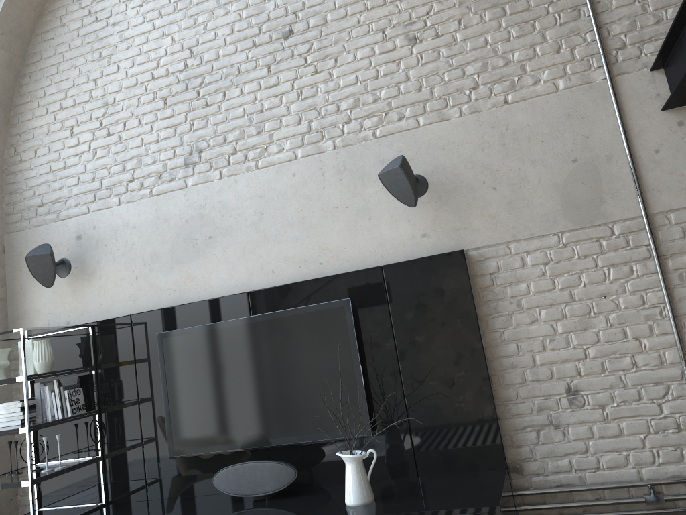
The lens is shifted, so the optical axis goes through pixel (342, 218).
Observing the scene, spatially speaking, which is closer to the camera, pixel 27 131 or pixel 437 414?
pixel 437 414

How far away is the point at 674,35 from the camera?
280 centimetres

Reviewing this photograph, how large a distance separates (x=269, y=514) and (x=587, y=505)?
1612 mm

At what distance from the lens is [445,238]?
3451mm

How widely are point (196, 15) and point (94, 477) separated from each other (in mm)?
3211

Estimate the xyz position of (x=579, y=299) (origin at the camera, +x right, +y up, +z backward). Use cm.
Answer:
(127, -43, -319)

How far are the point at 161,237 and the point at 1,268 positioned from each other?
4.52 ft

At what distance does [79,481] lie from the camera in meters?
3.91

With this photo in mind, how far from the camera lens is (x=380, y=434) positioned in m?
3.33

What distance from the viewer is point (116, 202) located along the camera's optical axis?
13.9 feet

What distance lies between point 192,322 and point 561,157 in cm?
245

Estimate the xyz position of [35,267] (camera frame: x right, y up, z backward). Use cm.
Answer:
(-208, -33, -401)

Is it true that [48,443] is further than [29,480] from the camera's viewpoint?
Yes

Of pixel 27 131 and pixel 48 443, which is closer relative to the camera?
pixel 48 443

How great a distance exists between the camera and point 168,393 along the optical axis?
371cm

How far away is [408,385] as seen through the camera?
332 cm

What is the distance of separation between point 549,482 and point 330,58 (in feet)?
9.16

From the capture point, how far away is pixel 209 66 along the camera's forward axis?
4.13m

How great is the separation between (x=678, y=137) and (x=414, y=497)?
229 cm

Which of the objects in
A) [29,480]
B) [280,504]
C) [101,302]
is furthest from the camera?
[101,302]

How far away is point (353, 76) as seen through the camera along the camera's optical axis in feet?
12.4

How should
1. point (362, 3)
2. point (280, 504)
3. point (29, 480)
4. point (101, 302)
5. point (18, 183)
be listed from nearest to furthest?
point (280, 504), point (29, 480), point (362, 3), point (101, 302), point (18, 183)

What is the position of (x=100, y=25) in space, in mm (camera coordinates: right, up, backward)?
(-1837, 1464, -4484)
